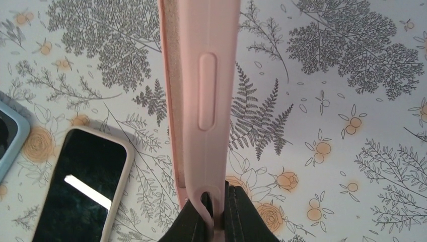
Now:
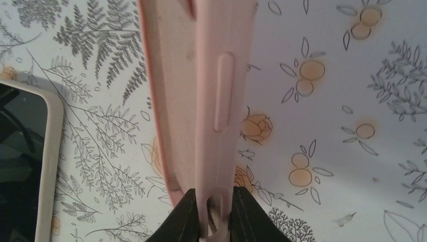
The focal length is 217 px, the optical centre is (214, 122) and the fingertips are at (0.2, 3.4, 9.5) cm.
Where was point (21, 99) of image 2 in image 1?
[101, 145]
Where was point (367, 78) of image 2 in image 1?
[354, 156]
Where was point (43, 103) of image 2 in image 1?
[122, 150]
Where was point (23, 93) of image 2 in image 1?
[101, 139]
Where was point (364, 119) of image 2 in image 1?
[352, 180]
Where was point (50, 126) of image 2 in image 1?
[126, 168]
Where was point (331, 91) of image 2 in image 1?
[334, 162]
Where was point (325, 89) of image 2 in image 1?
[331, 160]
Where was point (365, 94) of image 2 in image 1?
[353, 165]
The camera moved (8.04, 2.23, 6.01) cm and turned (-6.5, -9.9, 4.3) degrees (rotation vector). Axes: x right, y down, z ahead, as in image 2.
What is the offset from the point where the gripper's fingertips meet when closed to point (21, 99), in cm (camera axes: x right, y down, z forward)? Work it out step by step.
Same point in image 1: (101, 145)
Lens distortion: small
Corrected for the turn = (101, 145) rotated by (6.5, 9.9, -4.3) degrees = (147, 126)
Shift in x = 147 - 21 = 126 px
Pixels from centre = 147 - 214 = -67 px
Depth = (focal length × move right - pixels from centre × move ahead) / shift = (217 × 8.04 - (-67) × 6.01) / 126 = (1744.68 - (-402.67)) / 126 = 2147.35 / 126 = 17.0 cm
Right of the camera ≈ -15.3 cm
Down from the camera ≈ -1.9 cm
From the fingertips = (right, down, depth) - fingertips = (-15.3, -1.9, 17.0) - (0.2, 3.4, 9.5) = (-15.5, -5.3, 7.5) cm
Between the fingers? no
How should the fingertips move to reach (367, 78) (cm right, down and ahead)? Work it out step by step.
Same point in image 1: (354, 156)
Lens distortion: small
Corrected for the turn = (354, 156) rotated by (6.5, 9.9, -4.3) degrees = (414, 121)
Shift in x = 414 - 367 = 47 px
Pixels from centre = 414 - 214 = 200 px
Depth = (focal length × move right - pixels from centre × move ahead) / shift = (217 × 8.04 - 200 × 6.01) / 47 = (1744.68 - 1202) / 47 = 542.68 / 47 = 11.5 cm
Right of the camera = (x - centre x) × depth / focal length = (367 - 214) × 11.5 / 217 = 8.1 cm
Down from the camera = (y - centre y) × depth / focal length = (78 - 122) × 11.5 / 217 = -2.3 cm
From the fingertips = (right, down, depth) - fingertips = (8.1, -2.3, 11.5) - (0.2, 3.4, 9.5) = (7.9, -5.7, 2.0) cm
Between the fingers? no
